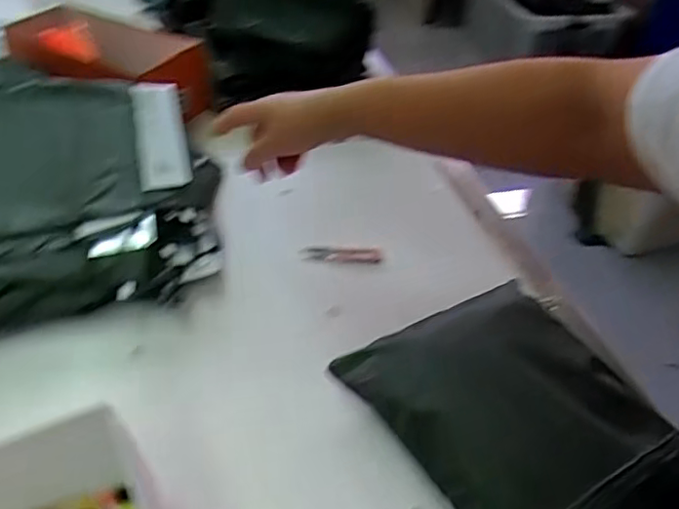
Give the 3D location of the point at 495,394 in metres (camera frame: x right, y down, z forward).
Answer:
(0.147, 0.132, 0.555)

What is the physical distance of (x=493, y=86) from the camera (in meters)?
0.481

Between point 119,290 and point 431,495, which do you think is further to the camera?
point 119,290

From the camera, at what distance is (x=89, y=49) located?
0.976 meters

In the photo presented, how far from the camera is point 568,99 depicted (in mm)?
461

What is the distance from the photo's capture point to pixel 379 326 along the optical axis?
70.8 cm

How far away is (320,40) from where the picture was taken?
1083mm

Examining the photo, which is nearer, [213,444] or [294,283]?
[213,444]

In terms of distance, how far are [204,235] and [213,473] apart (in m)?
0.306

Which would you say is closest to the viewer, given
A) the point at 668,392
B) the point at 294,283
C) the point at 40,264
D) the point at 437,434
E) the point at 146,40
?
the point at 437,434

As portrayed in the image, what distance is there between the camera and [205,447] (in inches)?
22.39

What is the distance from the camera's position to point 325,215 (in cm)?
91.8

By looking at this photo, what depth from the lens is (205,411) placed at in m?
0.606

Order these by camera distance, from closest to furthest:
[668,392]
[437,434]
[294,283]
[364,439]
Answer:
1. [437,434]
2. [364,439]
3. [294,283]
4. [668,392]

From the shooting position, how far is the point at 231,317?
691 millimetres

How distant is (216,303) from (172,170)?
0.679ft

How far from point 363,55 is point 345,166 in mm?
401

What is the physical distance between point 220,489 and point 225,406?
0.326 ft

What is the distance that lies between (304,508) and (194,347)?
0.730ft

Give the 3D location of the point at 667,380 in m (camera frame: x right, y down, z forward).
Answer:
(1.068, 0.411, 1.919)

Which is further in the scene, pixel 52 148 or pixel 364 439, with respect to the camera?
pixel 52 148

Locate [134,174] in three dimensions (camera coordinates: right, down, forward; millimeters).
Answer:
(-252, -99, 724)

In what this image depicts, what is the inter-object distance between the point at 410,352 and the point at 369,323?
115mm
